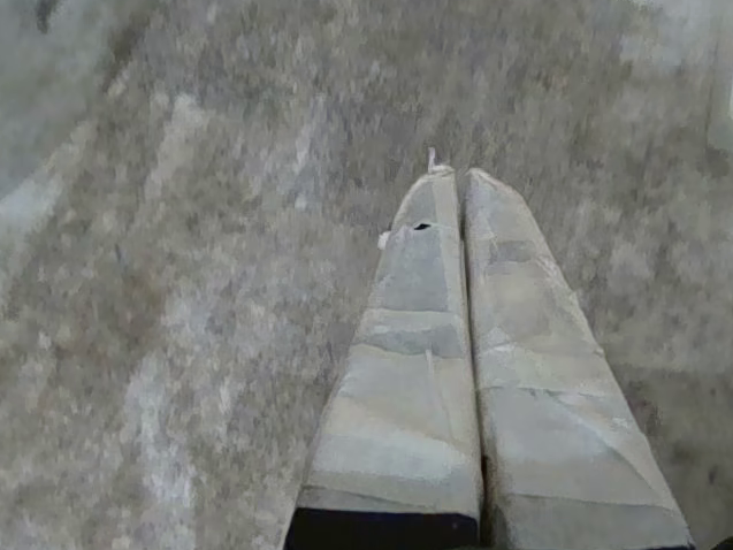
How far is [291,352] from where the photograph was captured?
26.22 inches

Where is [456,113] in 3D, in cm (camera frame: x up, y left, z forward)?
(15.9, -8.8, 72.3)

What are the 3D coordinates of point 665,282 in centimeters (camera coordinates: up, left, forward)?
(-0.7, -27.7, 68.4)

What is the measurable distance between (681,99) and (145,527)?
636 mm

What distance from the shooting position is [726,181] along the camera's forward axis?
2.325 feet

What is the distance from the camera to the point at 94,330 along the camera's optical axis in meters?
0.67

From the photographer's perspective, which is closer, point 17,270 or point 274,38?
point 17,270

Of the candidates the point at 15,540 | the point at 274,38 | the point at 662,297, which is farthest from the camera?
the point at 274,38

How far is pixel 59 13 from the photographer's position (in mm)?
747

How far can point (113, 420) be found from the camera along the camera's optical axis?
65.1 centimetres

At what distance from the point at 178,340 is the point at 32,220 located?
0.591 ft

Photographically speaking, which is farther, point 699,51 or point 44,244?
point 699,51

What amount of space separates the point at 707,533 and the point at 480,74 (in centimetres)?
46.5

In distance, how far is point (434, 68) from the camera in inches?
28.91

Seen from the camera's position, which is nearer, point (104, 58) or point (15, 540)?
point (15, 540)

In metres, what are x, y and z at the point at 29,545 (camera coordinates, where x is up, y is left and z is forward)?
(-0.220, 0.275, 0.627)

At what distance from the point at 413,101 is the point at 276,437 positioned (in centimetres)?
34.1

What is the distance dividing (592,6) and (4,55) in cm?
59.7

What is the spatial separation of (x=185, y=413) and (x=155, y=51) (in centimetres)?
35.6

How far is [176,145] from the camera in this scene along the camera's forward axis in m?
0.71

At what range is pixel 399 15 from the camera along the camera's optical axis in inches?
29.47

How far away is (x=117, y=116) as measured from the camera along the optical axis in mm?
719

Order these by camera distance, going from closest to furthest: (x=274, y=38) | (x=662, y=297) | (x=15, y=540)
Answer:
(x=15, y=540) → (x=662, y=297) → (x=274, y=38)
